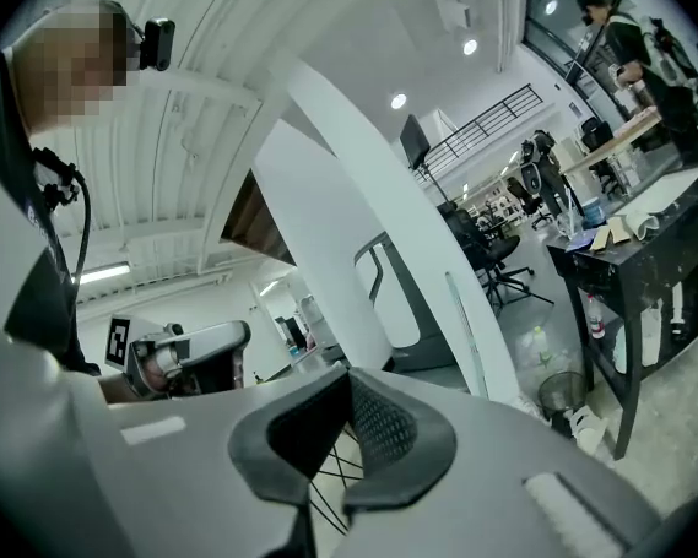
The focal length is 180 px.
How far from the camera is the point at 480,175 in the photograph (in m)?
5.036

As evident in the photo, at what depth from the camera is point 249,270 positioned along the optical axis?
3.971 m

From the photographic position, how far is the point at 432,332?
1142 millimetres

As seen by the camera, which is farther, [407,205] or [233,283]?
[233,283]

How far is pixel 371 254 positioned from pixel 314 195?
1115 mm

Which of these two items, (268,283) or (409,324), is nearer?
(409,324)

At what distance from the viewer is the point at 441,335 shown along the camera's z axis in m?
1.110

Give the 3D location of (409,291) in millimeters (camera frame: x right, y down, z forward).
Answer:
(397, 82, 1189)

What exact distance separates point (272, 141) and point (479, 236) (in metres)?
2.705

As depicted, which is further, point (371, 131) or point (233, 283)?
point (233, 283)

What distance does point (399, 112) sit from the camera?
4.338 metres

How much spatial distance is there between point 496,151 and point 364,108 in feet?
13.506

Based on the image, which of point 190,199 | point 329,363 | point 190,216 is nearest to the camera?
point 190,199

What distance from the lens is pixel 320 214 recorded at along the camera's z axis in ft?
6.094

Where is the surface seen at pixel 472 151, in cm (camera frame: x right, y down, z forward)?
(386.7, -396.9, 443.3)

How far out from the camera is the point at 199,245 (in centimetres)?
242.8

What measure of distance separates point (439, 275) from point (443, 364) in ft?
2.722

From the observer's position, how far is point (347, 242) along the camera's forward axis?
1.988m

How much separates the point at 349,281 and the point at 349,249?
41.1 centimetres

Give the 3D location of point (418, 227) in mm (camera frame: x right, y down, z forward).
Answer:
(269, -198, 672)

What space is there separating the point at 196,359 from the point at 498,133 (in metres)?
7.463

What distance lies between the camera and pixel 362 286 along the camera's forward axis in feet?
5.944

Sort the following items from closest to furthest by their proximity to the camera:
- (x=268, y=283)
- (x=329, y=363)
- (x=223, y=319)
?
(x=329, y=363), (x=223, y=319), (x=268, y=283)
